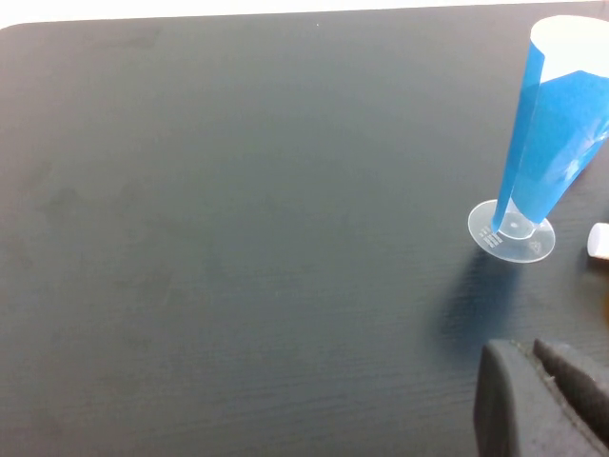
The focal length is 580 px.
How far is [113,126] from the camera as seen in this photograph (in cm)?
43.2

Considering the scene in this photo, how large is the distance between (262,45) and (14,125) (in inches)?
8.68

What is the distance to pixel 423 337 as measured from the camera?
30.9 centimetres

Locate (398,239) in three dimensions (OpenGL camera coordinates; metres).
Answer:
(0.057, -0.003, -0.360)

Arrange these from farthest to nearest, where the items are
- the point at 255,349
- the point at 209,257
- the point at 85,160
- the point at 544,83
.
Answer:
the point at 85,160 → the point at 209,257 → the point at 255,349 → the point at 544,83

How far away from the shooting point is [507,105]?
18.65 inches

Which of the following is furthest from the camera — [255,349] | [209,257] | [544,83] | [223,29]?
[223,29]

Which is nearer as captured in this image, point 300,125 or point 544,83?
point 544,83

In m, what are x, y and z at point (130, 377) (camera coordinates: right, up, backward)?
(-0.087, -0.071, -0.287)

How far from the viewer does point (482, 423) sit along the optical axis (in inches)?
4.45

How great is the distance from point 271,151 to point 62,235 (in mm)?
151

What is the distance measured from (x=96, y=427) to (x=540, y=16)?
0.558m

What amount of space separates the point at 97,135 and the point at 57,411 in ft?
0.718

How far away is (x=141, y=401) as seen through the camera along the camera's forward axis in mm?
278

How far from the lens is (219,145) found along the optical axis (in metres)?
0.421

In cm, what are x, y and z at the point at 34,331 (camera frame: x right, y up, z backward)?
(-14.1, -5.1, -30.3)

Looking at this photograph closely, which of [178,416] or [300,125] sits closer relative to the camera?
[178,416]

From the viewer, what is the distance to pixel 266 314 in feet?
1.037

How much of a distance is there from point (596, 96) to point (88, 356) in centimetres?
27.0

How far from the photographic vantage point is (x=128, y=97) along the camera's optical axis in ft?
1.510

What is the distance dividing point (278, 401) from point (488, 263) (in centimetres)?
15.5

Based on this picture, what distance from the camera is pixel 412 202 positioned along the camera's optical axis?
38.6 cm

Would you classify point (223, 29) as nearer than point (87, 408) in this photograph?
No
